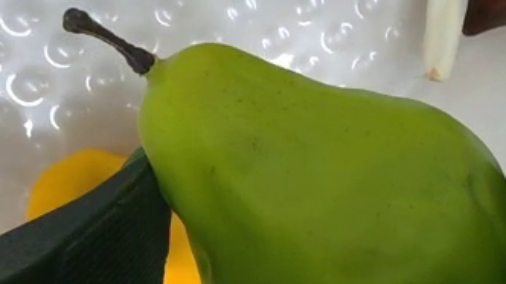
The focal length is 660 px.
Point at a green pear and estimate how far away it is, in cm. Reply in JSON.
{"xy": [336, 191], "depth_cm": 12.0}
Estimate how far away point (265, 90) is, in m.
0.131
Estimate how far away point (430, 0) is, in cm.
25.6
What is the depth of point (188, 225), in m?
0.128
